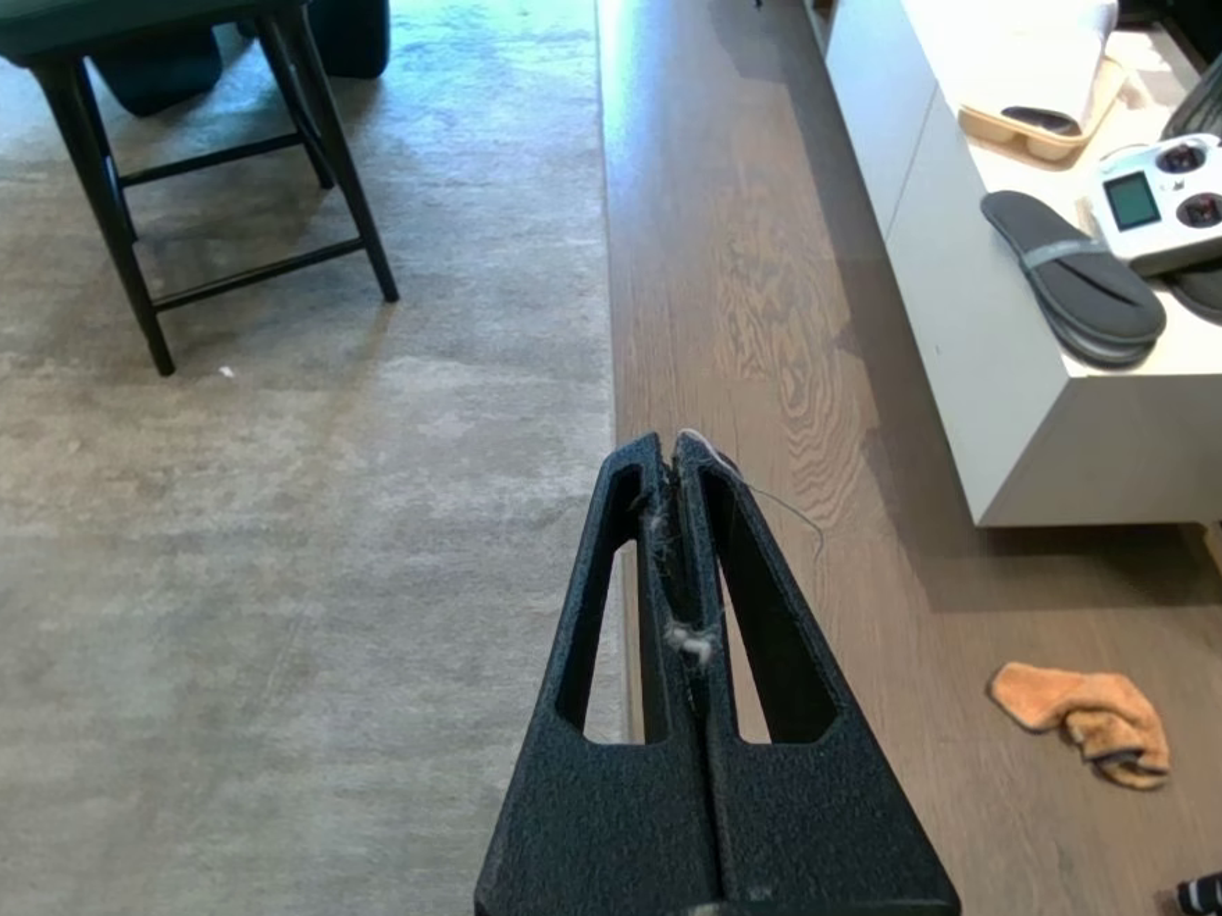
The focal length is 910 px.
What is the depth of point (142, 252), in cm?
166.6
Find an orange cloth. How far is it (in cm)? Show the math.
Location: (1097, 704)
Edges: (1071, 742), (1114, 673)
Apparent span = √((1114 - 1071)² + (742 - 673)²) = 81 px
Real span ≈ 10.5 cm
Distance from the camera = focal length · real span / apparent span = 910 · 10.5 / 81 = 118.0 cm
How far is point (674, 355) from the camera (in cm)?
152.5
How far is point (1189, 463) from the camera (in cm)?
109.7
